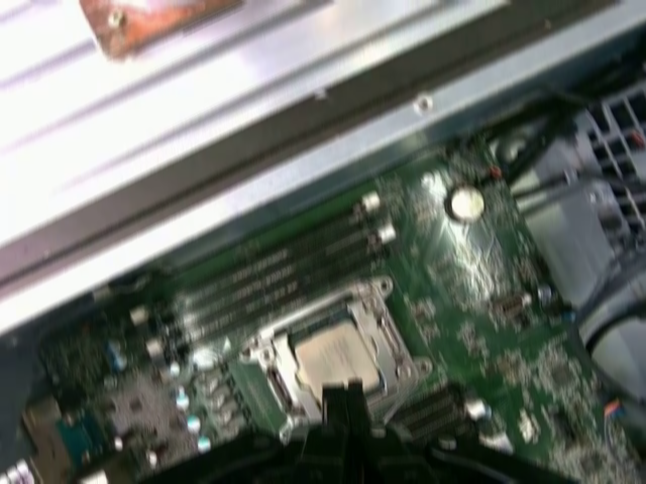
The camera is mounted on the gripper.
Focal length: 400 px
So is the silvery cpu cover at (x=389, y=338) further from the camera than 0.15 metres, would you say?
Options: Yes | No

Yes

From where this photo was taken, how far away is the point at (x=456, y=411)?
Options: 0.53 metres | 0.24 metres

0.24 metres

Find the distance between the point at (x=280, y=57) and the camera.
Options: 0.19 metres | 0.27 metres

0.27 metres

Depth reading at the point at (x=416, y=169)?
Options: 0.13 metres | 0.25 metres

0.25 metres

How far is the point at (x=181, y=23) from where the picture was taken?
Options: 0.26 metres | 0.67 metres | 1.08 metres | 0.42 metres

0.26 metres

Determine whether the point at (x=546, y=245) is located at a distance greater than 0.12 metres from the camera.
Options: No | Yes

Yes

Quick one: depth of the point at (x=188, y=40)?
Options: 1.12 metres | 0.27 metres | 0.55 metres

0.27 metres

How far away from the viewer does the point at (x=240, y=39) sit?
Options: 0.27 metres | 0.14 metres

0.27 metres

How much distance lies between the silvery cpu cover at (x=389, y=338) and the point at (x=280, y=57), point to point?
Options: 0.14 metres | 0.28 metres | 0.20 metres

0.20 metres

